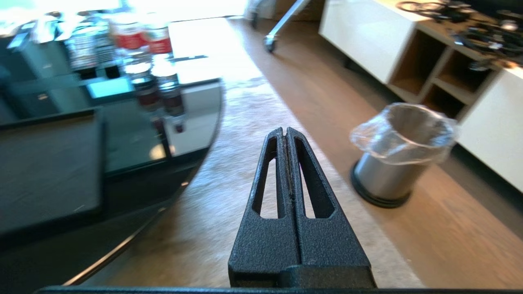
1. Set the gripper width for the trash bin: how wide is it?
238 mm.
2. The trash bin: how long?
362 mm.
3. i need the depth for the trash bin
735 mm.
